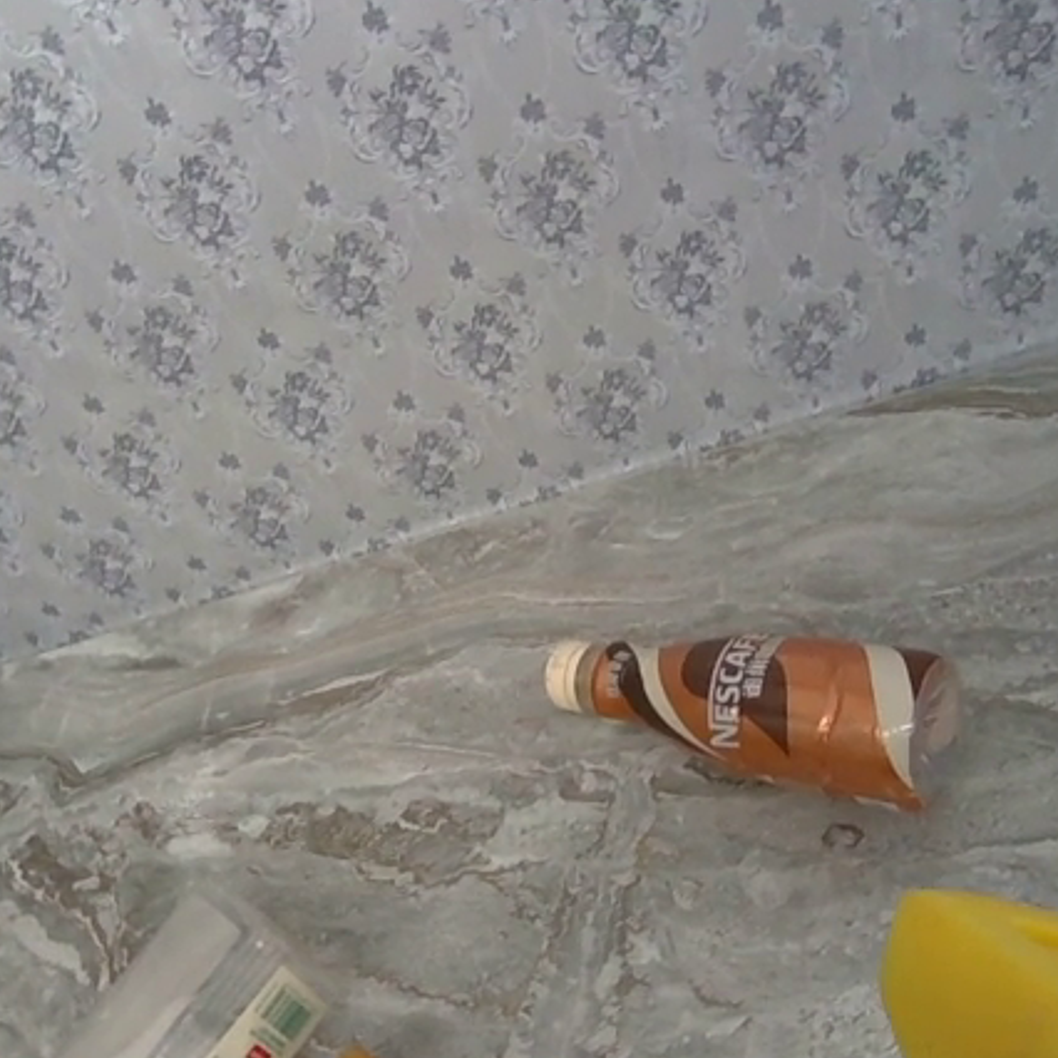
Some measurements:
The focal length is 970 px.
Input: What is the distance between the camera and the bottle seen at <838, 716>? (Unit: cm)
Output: about 33.5 cm
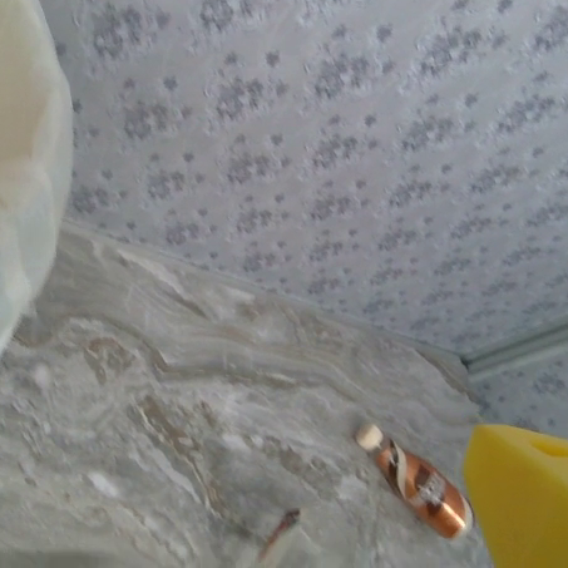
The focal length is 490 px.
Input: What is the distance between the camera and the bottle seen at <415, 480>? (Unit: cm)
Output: about 60.1 cm
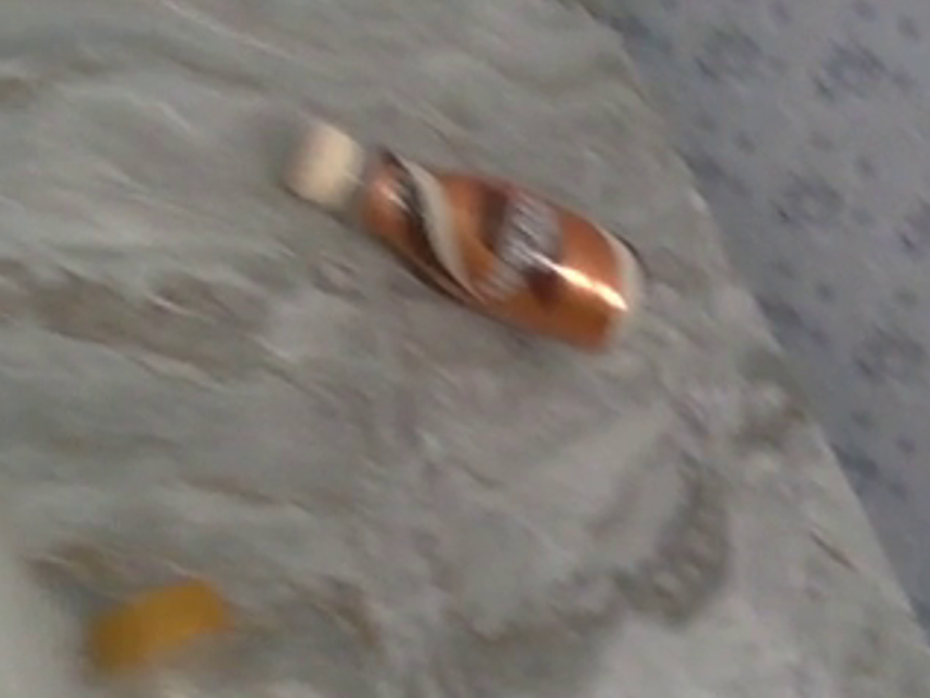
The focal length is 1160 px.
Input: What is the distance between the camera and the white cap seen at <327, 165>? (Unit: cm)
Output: about 48.0 cm
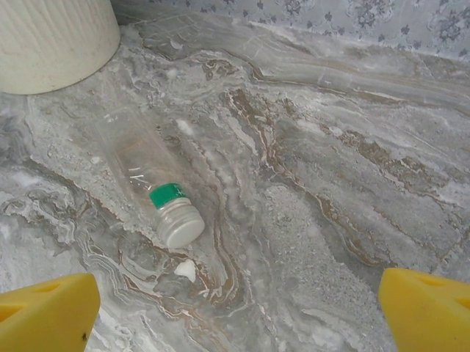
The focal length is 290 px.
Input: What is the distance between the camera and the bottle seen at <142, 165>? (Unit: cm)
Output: about 33.5 cm
